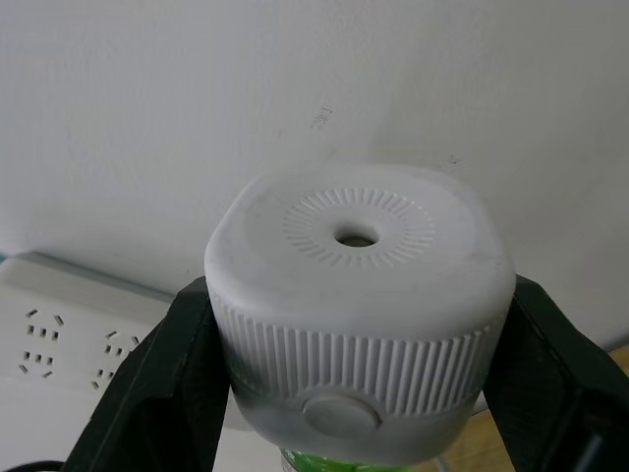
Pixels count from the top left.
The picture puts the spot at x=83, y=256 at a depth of 224 mm.
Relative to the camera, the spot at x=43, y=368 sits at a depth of 243 mm.
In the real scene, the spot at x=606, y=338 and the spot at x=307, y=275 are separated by 281 mm, point to point.
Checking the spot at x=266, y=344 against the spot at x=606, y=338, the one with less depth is the spot at x=266, y=344.
